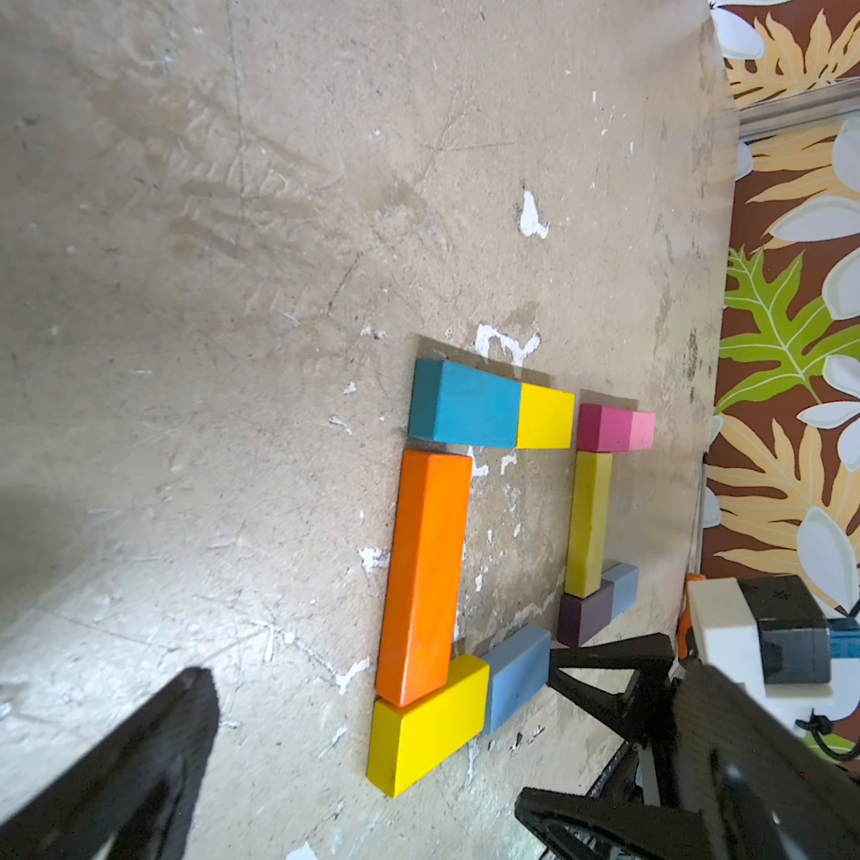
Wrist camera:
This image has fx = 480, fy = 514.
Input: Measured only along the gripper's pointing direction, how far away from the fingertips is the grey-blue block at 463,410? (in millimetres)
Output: Around 113 mm forward.
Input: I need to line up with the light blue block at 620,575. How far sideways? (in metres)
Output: I'd say 0.13 m right.
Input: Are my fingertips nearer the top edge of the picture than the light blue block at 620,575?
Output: No.
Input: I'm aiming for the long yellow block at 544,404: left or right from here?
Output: right
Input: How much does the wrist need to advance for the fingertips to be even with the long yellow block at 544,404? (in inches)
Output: Close to 6 in.
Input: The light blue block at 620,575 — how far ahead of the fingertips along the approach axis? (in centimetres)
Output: 22 cm.
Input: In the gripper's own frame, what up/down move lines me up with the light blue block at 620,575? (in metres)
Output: The gripper should go 0.18 m down.
